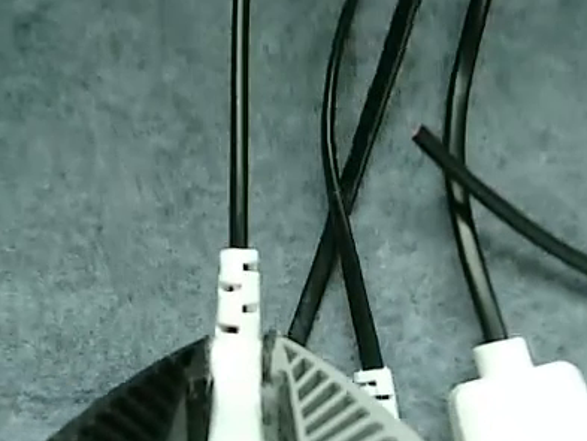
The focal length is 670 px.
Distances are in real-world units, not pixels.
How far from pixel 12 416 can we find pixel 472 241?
0.411ft

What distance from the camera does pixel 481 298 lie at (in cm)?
15.8

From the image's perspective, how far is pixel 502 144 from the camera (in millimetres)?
174

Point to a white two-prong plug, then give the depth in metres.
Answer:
(235, 413), 0.118 metres

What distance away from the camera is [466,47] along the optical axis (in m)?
0.17

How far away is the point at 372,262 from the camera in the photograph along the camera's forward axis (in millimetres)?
171

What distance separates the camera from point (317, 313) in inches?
6.66

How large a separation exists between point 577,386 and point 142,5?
14.9 cm

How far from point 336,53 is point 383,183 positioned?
37 mm

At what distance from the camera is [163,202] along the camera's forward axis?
18.0 cm

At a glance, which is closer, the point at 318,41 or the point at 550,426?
the point at 550,426

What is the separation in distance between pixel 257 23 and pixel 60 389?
0.11m

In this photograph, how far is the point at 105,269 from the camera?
7.00 inches

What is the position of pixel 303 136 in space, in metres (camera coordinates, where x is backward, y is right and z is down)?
(-0.181, 0.003, -0.022)

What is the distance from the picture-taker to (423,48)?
182 mm

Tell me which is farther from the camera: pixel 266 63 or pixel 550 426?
pixel 266 63

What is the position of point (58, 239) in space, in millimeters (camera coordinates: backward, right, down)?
(-181, -64, 5)

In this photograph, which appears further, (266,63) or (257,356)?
(266,63)
